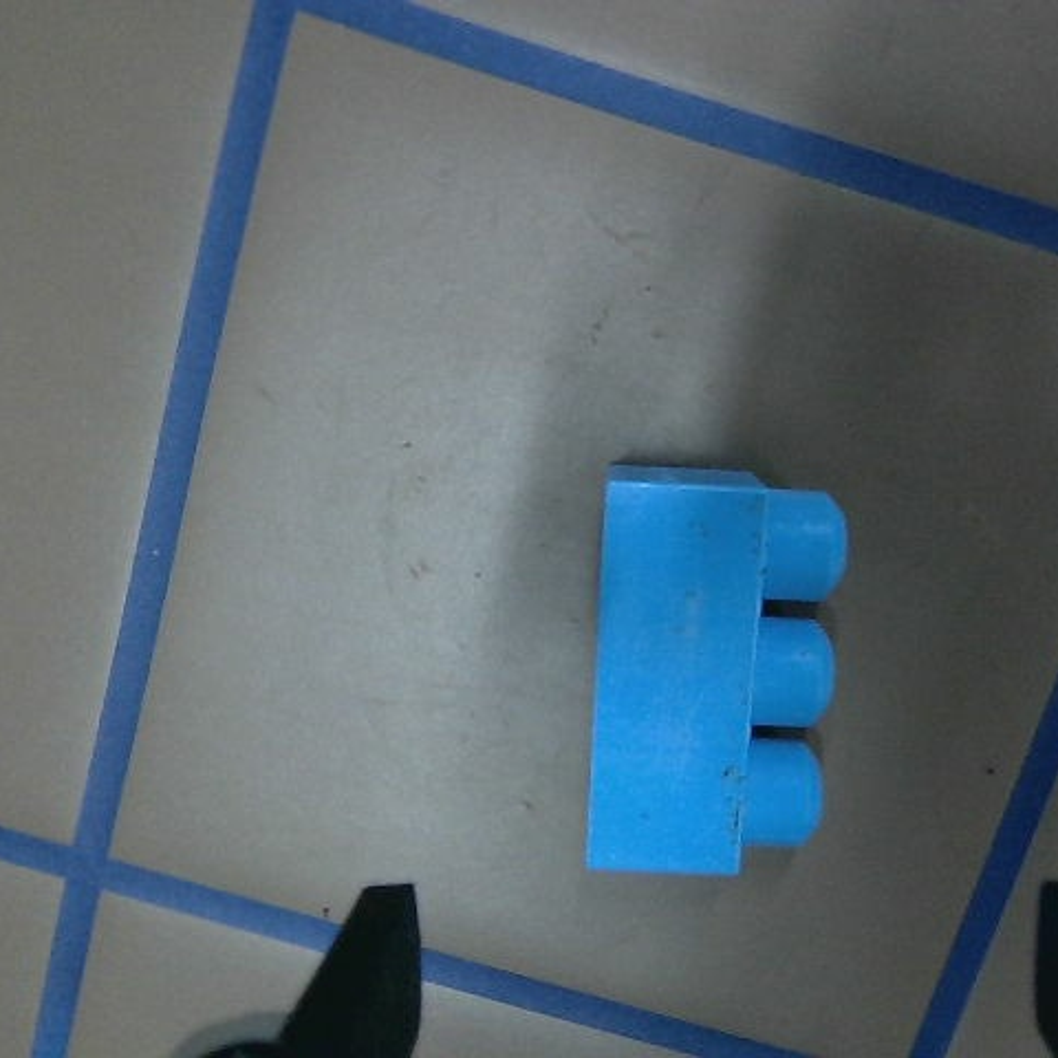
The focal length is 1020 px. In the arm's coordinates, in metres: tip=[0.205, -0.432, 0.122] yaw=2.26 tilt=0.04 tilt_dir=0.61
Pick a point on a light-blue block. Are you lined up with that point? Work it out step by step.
Light-blue block: at (697, 671)
Going straight down, the gripper lands at: (714, 743)
Error right in the image ≈ -0.004 m
Error up in the image ≈ 0.017 m
Image right, in the arm's axes = (cos(yaw), sin(yaw)) = (cos(2.26), sin(2.26)) = (-0.636, 0.772)
Image up, in the arm's axes = (-sin(yaw), cos(yaw)) = (-0.772, -0.636)
Move = error right * image right + error up * image up = -0.004 * (-0.636, 0.772) + 0.017 * (-0.772, -0.636) = (-0.011, -0.014) m
Goal = tip + move = (0.205, -0.432) + (-0.011, -0.014) = (0.194, -0.446) m
Distance to move = sqrt((-0.011)^2 + (-0.014)^2) = 0.018 m
Lined up (within 0.02 m)? 0.018 < 0.02, so yes
